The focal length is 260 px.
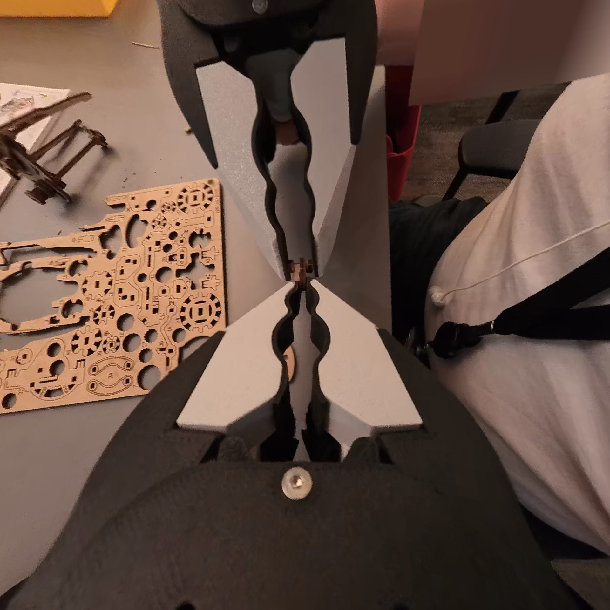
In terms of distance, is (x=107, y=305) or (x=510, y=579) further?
(x=107, y=305)

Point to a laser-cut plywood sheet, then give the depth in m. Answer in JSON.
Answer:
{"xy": [115, 297], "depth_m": 0.188}

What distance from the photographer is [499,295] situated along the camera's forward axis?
17.2 centimetres

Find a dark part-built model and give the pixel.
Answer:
(39, 158)

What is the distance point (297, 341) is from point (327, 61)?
5.73 inches

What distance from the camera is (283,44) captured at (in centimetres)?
11.9

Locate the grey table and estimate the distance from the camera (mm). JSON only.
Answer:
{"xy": [44, 470], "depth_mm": 160}

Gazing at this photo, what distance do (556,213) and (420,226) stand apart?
0.645 ft

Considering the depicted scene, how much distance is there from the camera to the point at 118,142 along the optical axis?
0.237 meters

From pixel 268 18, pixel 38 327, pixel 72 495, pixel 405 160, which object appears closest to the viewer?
pixel 268 18

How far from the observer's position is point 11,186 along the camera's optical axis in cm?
22.8

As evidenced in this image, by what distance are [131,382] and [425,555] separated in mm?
187

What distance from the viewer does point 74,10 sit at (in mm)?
287

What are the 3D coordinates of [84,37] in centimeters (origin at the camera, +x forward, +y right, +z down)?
(28.5, -24.5, -29.9)

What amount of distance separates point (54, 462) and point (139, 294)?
116 mm

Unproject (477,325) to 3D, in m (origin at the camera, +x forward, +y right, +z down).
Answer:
(0.179, 0.121, 0.015)

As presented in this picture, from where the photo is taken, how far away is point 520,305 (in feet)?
0.485

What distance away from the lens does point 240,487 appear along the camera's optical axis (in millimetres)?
50

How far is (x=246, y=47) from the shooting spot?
11.7cm

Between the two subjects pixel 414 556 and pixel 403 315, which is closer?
pixel 414 556
